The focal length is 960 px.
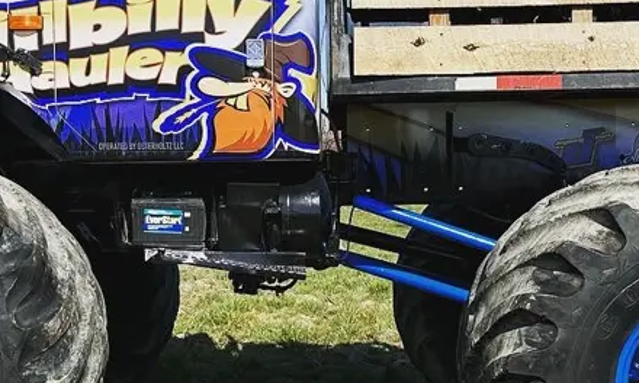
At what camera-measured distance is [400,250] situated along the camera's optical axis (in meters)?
5.14

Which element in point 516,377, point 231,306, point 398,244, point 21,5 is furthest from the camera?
point 231,306

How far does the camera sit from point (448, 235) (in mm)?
4311

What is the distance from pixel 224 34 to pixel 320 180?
89cm

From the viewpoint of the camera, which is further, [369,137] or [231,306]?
[231,306]

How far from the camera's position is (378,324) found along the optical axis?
8.18m

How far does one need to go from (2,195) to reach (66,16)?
2.94 feet

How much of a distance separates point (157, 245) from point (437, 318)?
6.21 ft

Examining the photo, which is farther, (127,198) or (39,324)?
(127,198)

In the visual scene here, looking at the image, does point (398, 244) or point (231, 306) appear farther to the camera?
point (231, 306)

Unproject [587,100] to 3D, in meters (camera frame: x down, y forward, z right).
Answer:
(-0.39, 4.11, 1.16)

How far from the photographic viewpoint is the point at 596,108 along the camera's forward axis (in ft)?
13.5

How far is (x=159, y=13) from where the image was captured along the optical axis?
4.11 meters

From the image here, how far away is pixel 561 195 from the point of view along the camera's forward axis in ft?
12.1

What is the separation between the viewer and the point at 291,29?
411cm

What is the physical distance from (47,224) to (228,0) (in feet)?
3.97

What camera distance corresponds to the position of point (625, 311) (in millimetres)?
3434

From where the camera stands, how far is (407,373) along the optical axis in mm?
6560

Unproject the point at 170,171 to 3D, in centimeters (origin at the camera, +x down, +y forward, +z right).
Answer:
(-9, 442, -68)

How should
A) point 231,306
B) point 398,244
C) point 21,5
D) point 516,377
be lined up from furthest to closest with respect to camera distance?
point 231,306 → point 398,244 → point 21,5 → point 516,377

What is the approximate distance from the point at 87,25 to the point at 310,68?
3.18ft

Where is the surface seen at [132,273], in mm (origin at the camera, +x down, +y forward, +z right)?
(477, 5595, -1083)

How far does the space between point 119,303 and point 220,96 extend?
6.36ft
